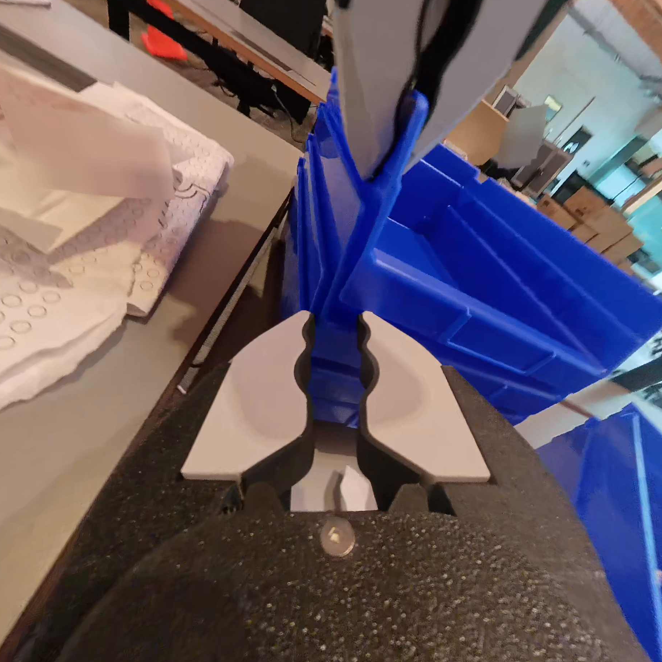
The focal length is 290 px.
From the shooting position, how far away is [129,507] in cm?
5.7

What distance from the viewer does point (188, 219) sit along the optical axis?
19.7 cm

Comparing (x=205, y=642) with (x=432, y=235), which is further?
(x=432, y=235)

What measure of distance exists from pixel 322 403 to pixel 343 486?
8.8cm

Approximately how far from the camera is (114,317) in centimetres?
14.7

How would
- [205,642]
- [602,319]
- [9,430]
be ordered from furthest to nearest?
1. [602,319]
2. [9,430]
3. [205,642]

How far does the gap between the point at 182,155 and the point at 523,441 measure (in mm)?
225

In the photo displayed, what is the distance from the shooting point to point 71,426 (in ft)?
0.409

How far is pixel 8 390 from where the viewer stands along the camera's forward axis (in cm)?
11.9

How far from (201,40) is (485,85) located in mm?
1766

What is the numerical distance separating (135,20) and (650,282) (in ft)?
23.725

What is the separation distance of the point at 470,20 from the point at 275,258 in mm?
216

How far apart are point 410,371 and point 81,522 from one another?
0.135 meters

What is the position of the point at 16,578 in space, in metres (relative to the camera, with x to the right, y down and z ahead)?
(-0.102, 0.080, 0.095)

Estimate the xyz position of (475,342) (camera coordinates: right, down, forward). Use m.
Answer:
(0.078, 0.006, 0.155)

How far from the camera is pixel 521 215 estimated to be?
0.943 ft

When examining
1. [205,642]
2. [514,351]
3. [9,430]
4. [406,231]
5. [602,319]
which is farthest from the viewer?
[406,231]

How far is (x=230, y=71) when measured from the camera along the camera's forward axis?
1346mm

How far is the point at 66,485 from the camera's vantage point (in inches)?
4.46

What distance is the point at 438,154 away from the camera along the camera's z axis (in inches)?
13.31

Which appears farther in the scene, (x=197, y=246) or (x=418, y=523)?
(x=197, y=246)

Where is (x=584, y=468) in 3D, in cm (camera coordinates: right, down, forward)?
(20.7, 11.3, 23.1)

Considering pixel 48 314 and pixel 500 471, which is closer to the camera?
pixel 500 471
